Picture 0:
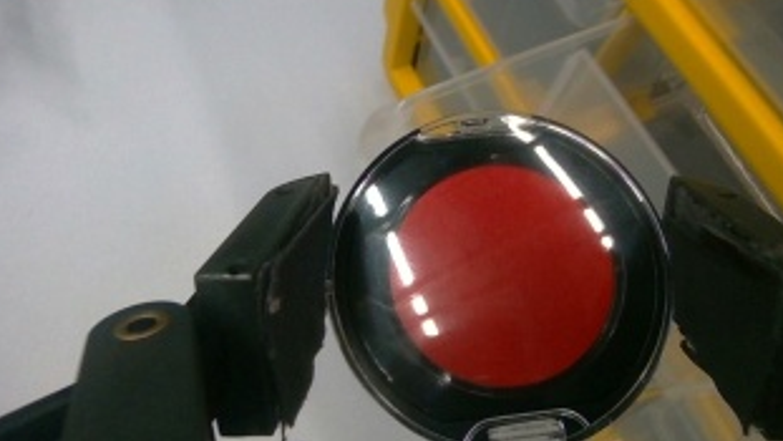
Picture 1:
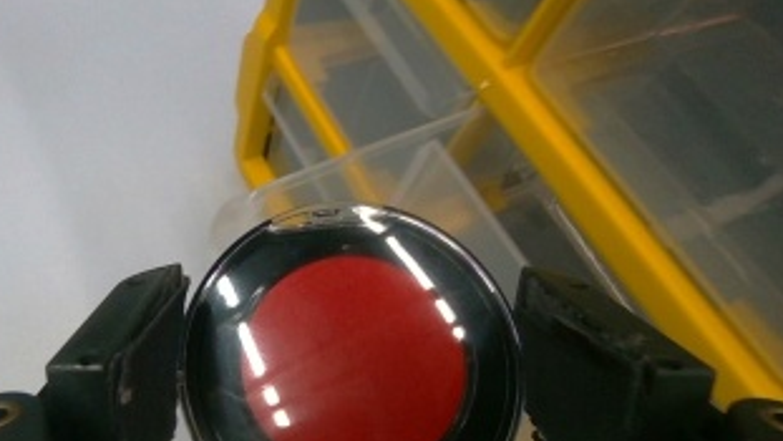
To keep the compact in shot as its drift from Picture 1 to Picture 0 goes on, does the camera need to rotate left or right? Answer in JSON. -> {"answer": "right"}
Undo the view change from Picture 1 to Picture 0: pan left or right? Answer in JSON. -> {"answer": "right"}
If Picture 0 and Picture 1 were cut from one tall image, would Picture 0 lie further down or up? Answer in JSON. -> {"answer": "down"}
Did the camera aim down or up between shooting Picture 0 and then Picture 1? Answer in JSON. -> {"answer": "up"}
